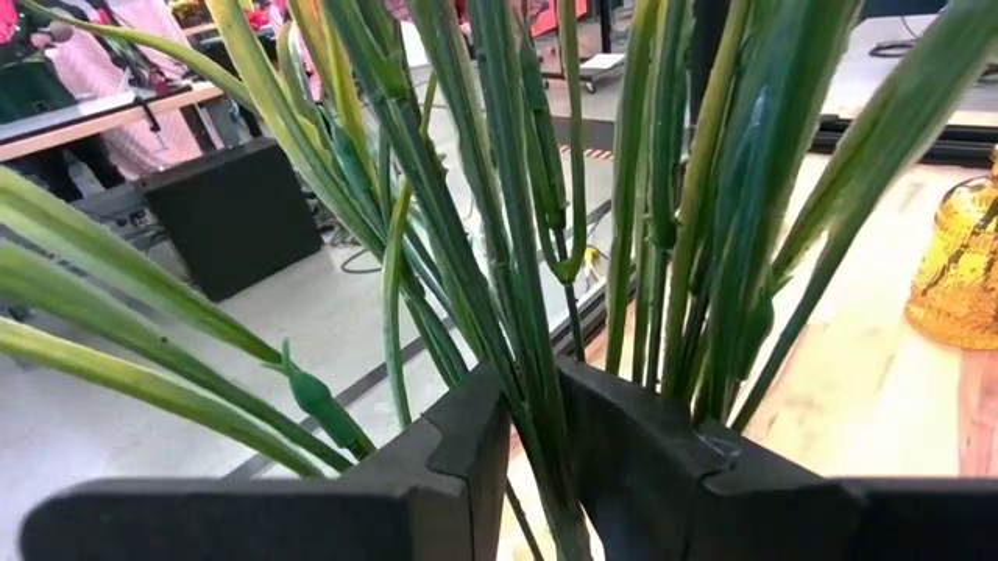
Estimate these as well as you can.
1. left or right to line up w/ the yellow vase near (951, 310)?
Should be right.
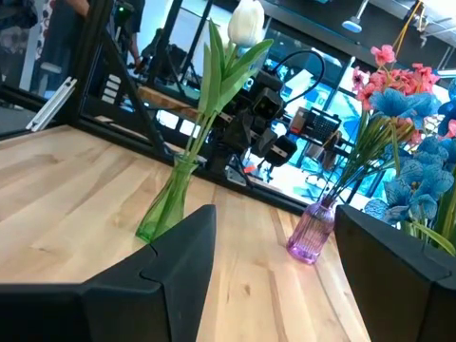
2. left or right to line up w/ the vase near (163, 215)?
Should be left.
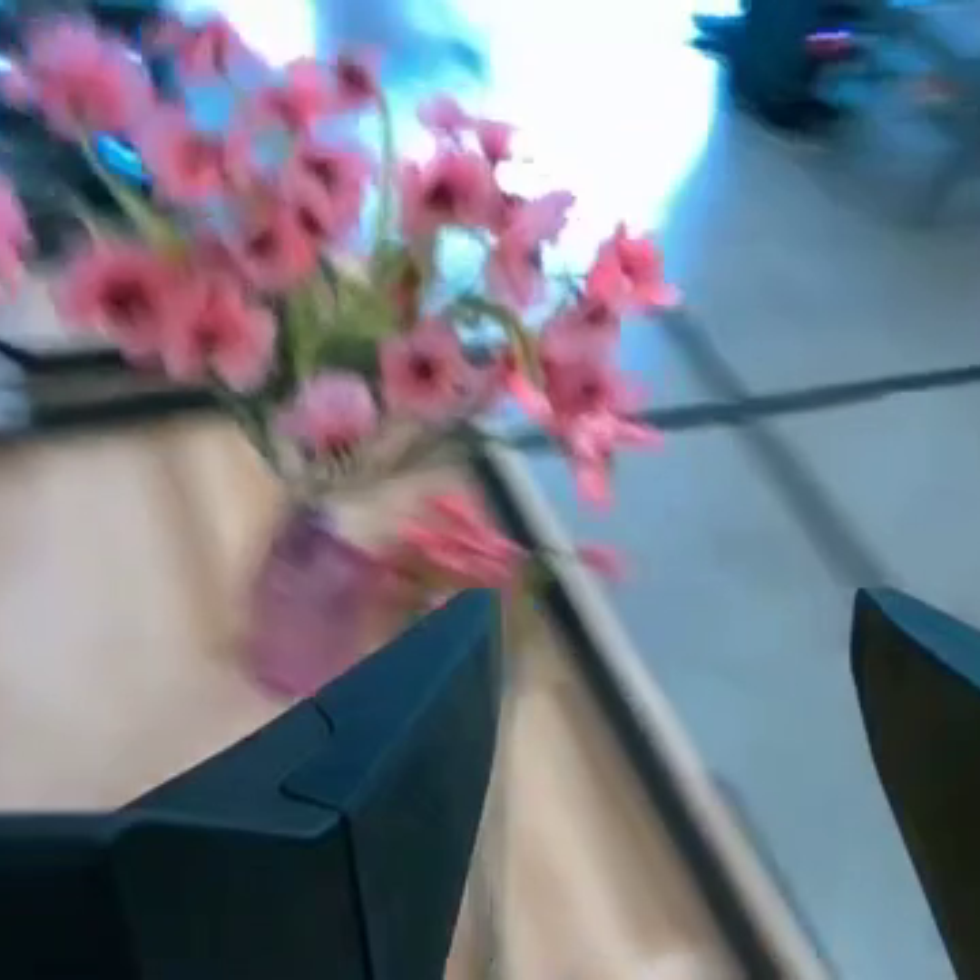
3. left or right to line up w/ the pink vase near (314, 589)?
Should be left.
